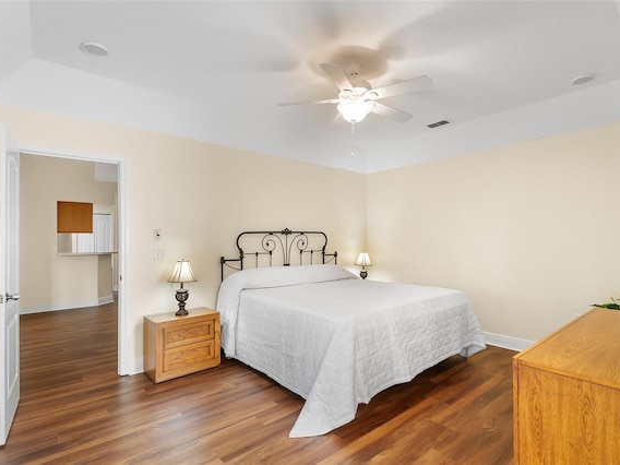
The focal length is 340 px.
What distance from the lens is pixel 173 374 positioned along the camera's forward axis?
3107 mm

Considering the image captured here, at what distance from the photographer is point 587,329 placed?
5.18 feet

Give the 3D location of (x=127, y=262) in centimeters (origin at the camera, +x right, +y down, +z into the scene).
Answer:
(-175, 29, 329)

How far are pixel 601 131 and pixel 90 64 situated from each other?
4672 millimetres

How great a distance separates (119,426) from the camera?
235 cm

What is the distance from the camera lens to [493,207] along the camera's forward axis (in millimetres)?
4038

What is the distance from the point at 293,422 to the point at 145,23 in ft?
9.34

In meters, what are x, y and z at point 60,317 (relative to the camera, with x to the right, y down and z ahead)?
(-4.03, 1.37, 5.57)

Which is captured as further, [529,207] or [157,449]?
[529,207]

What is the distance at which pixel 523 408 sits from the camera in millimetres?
1166

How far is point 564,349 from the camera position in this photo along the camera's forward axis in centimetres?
129

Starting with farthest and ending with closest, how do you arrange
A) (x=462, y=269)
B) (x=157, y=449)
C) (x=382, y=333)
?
(x=462, y=269)
(x=382, y=333)
(x=157, y=449)

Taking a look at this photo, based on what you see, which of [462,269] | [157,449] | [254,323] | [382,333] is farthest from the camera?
[462,269]

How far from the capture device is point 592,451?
103 cm

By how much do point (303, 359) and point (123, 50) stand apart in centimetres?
267

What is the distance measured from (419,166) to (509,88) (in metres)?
1.73

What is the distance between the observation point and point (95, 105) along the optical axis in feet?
10.1

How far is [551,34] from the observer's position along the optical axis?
90.8 inches

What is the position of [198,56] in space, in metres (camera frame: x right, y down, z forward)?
(-0.85, -1.35, 2.61)

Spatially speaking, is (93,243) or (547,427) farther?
(93,243)

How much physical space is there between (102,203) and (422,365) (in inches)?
266

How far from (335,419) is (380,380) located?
479mm
